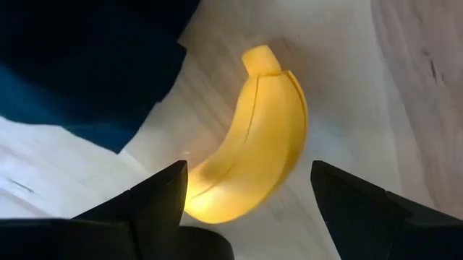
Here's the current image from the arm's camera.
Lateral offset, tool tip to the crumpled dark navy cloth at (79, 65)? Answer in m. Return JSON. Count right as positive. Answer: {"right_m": -0.051}
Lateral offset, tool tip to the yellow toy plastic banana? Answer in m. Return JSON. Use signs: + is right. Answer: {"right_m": -0.002}
